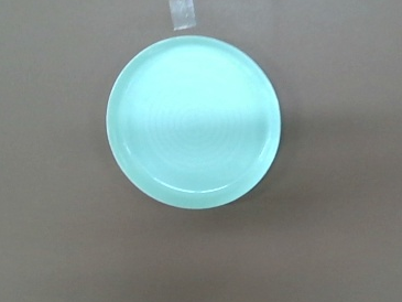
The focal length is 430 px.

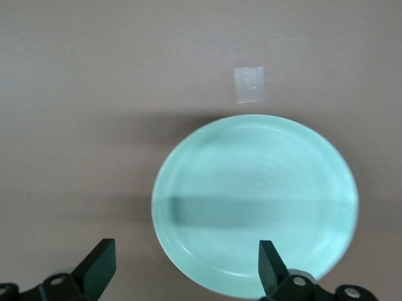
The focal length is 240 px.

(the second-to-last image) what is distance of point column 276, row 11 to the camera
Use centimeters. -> Point column 276, row 11 sits about 43.5 centimetres away.
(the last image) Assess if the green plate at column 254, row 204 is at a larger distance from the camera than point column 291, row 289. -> yes
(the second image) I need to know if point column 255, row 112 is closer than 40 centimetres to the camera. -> yes
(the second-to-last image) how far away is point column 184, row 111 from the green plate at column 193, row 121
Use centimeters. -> Around 1.4 centimetres.
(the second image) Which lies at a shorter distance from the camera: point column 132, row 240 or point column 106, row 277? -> Point column 106, row 277.
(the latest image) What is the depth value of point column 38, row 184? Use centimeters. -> 25.2 centimetres or so.
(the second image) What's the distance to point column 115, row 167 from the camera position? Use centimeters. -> 24.2 centimetres.
